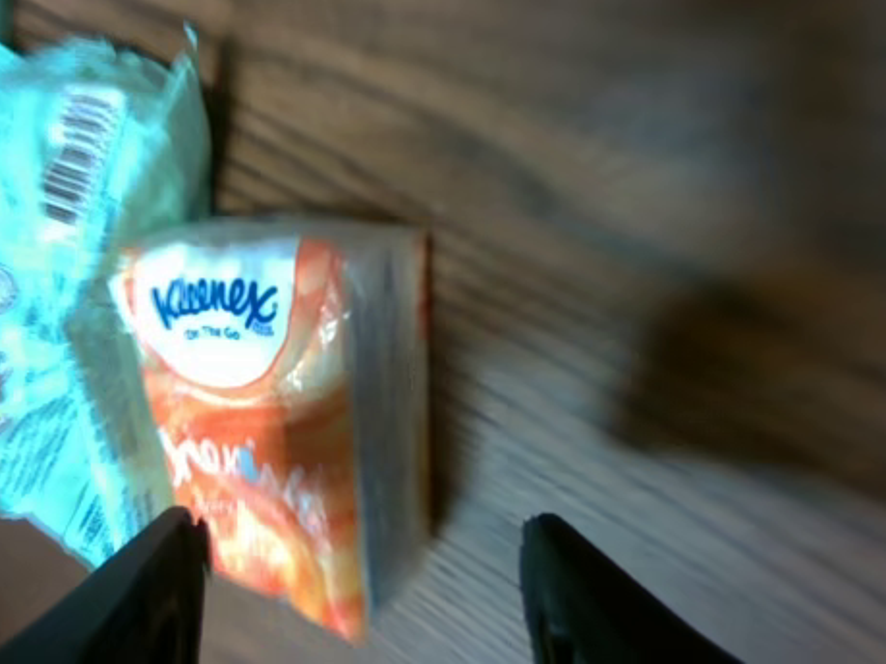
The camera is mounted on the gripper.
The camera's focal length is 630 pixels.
<question>Sliding the packet at (271, 307) away from the barcode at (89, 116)? Push it right or left, as the camera sees it?</question>
<answer>right</answer>
<question>To set a cup at the far left of the pair in the image, next to which object should it go, the packet at (271, 307) or the barcode?</question>
<answer>the barcode</answer>
<question>If you spun the picture half a turn, which of the packet at (271, 307) or the barcode would sit higher in the frame?</question>
<answer>the packet</answer>
<question>If each object's y is its pixel distance from the top edge of the image, which is nearer zero, the packet at (271, 307) or the barcode?</question>
<answer>the barcode</answer>
